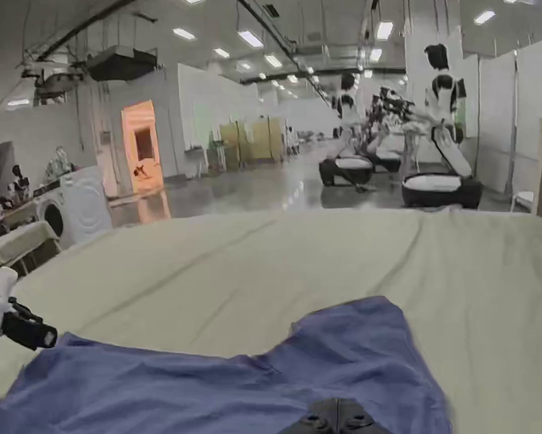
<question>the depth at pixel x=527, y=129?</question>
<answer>Close to 203 cm.</answer>
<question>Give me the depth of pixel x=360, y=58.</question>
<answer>Depth: 714 cm.</answer>
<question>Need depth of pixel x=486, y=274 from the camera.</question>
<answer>Roughly 43 cm from the viewpoint.</answer>
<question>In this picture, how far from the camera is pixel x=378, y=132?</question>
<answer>About 461 cm.</answer>
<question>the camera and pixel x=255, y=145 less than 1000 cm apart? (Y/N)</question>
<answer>Y</answer>
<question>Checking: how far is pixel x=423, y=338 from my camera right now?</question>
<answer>Somewhere near 31 cm.</answer>
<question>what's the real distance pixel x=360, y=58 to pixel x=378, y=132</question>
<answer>~396 cm</answer>
